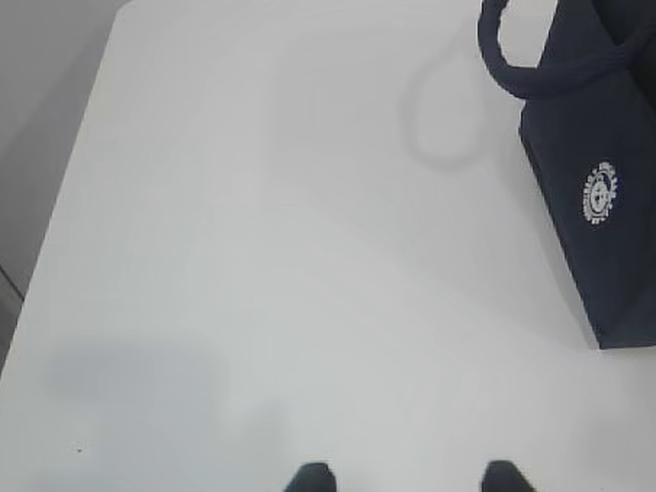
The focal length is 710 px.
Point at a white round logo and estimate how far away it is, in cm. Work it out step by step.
Location: (600, 195)
Edges: (594, 224), (605, 161)
Size in pixels = sqrt((605 - 594)**2 + (224 - 161)**2) = 64 px
Real size ~ 3.5 cm
Depth = focal length * real size / size in pixels = 710 * 3.5 / 64 = 38.8 cm
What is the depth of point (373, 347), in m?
0.429
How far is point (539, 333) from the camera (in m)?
0.427
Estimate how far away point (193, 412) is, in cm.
40.8
